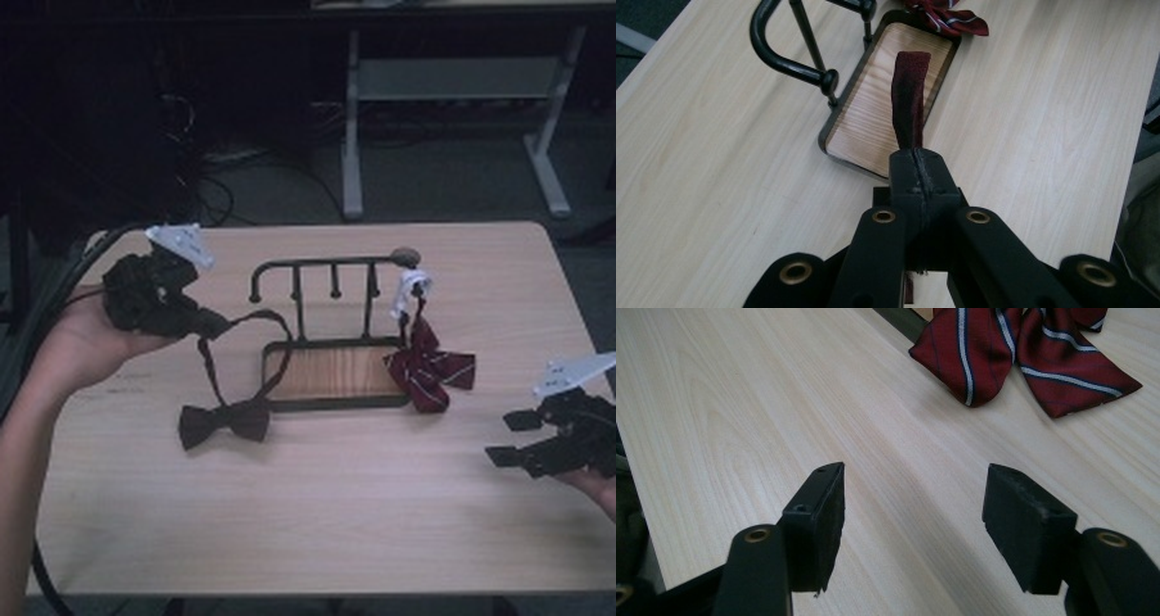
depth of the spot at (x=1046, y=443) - 17.4 cm
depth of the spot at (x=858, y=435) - 19.4 cm
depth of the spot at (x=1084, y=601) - 6.2 cm
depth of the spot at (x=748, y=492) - 18.8 cm
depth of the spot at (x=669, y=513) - 19.0 cm
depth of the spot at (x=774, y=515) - 17.9 cm
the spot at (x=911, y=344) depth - 21.9 cm
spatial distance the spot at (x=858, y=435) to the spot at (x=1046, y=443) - 12.1 cm
